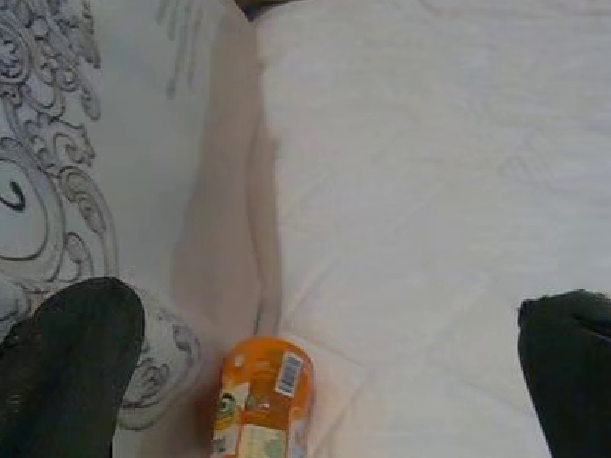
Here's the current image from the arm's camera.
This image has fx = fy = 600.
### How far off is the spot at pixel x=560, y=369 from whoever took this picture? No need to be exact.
about 9 centimetres

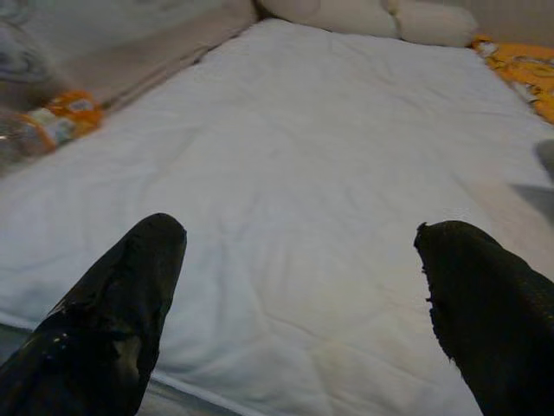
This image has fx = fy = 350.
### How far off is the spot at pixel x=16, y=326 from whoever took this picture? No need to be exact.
about 31 centimetres

